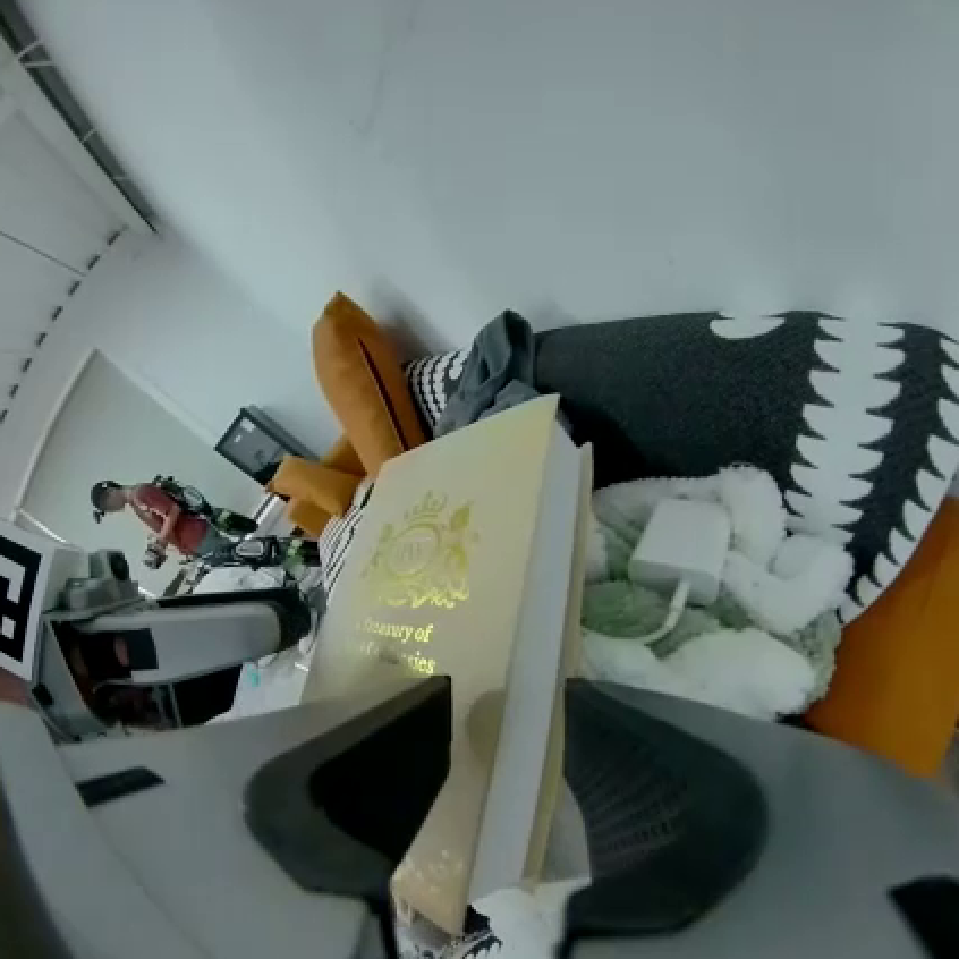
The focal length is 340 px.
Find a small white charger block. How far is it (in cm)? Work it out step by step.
Pixel: (683, 542)
Edge pixels: (645, 533), (725, 559)
Size in the image = √((725 − 645)² + (559 − 533)²) = 84 px
Real size ≈ 4.6 cm
Depth = focal length × real size / size in the image = 340 × 4.6 / 84 = 18.6 cm
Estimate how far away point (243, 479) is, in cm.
255.7
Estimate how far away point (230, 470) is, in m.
2.469
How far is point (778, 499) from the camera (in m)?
0.162
